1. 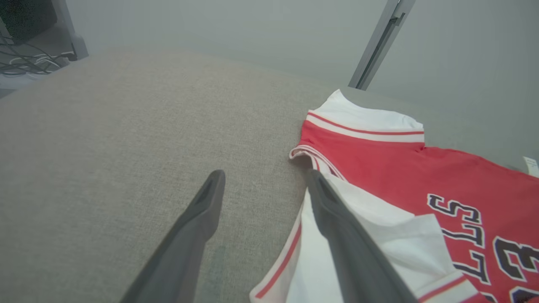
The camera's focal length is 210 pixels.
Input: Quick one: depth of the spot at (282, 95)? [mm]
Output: 324
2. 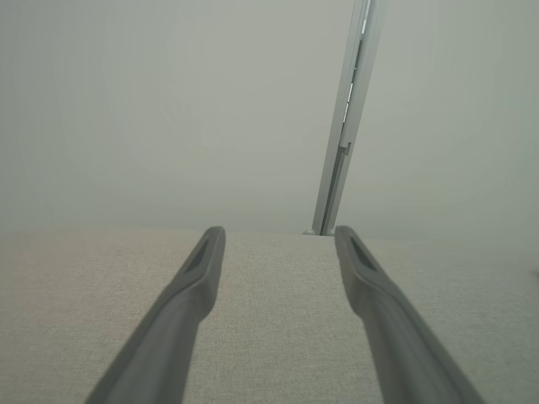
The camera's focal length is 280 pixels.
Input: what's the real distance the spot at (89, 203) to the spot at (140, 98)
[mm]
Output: 305
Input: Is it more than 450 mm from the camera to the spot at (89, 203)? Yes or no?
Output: Yes.
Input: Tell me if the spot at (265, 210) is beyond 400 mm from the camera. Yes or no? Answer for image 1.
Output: No.
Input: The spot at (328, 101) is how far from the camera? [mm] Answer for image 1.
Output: 313
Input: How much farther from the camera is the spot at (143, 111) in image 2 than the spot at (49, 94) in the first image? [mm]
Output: 393
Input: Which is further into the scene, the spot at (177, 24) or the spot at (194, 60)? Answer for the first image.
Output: spot at (177, 24)
